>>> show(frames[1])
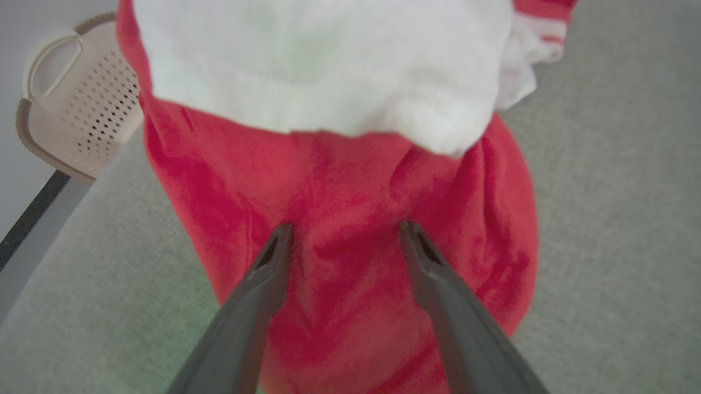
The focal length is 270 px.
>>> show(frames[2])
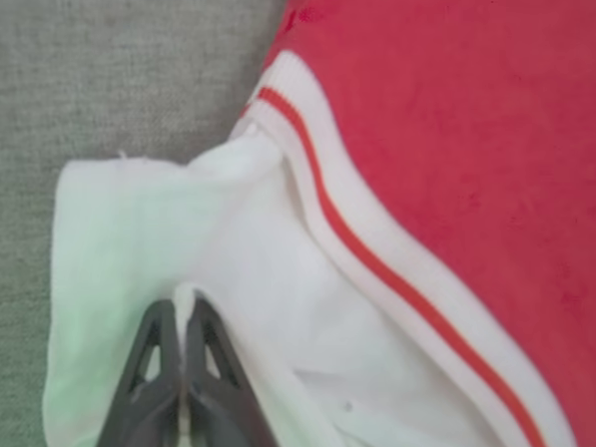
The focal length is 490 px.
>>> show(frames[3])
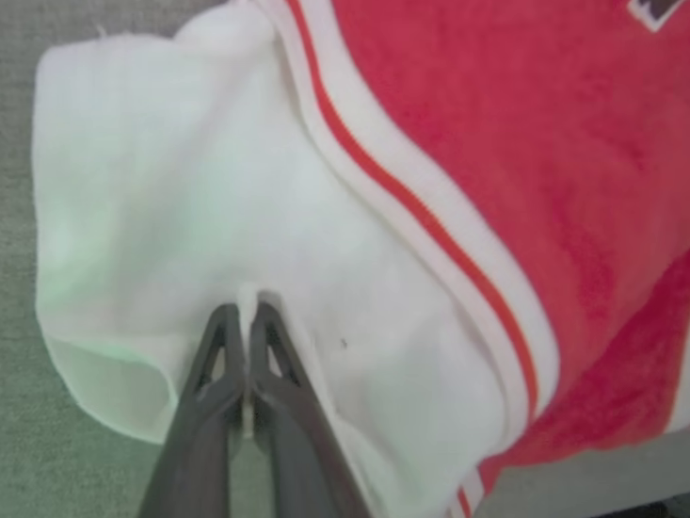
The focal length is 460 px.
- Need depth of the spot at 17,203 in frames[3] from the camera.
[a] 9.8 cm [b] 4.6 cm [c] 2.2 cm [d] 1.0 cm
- [a]
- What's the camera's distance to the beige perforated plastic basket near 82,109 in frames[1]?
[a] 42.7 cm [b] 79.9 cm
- [a]
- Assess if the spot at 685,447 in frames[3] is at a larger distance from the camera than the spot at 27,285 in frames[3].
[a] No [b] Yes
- [b]
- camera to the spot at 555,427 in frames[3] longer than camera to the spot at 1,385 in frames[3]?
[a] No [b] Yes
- [b]
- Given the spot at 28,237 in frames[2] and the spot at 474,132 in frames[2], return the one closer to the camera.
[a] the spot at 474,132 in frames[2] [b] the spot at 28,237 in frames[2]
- [b]
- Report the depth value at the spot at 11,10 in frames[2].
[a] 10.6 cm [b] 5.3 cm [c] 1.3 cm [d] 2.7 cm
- [a]
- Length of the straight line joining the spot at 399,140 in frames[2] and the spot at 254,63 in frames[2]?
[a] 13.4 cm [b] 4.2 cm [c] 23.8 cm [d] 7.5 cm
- [b]
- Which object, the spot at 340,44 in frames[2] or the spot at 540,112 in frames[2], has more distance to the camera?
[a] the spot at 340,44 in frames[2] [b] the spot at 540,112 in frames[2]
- [b]
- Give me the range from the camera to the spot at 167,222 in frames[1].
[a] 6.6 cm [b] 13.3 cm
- [b]
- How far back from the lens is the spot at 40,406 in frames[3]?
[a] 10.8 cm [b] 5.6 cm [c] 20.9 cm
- [a]
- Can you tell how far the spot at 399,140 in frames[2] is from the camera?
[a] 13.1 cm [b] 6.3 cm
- [a]
